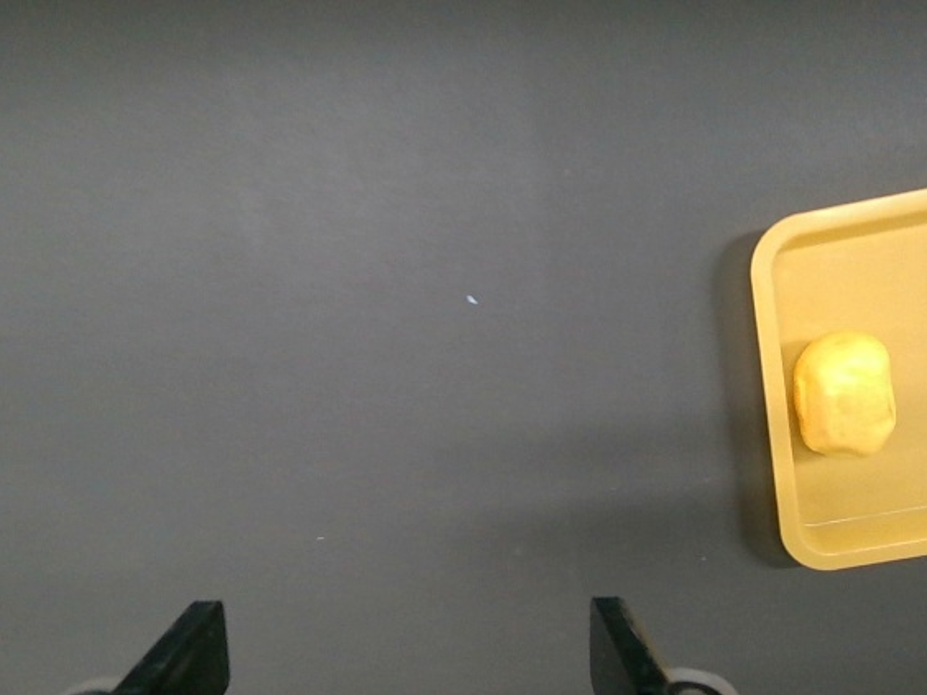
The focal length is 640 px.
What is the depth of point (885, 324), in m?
0.469
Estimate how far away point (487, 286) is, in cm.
47.8
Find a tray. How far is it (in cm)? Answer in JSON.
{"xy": [878, 266], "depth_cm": 46.3}
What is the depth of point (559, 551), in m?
0.510
